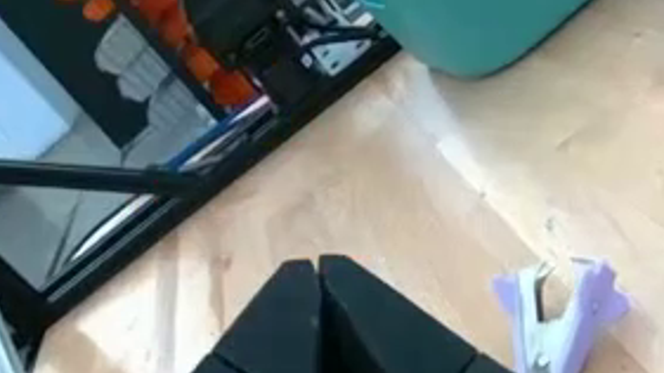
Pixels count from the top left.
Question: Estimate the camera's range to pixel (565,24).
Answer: The depth is 552 mm.

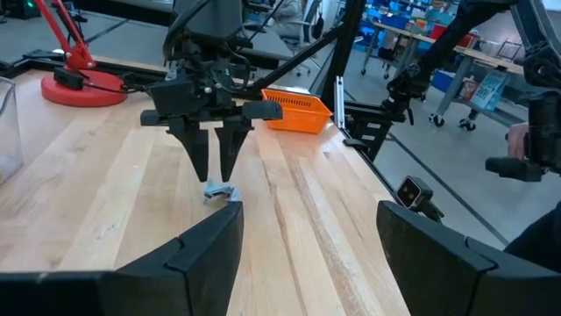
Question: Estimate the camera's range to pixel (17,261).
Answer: The depth is 266 mm.

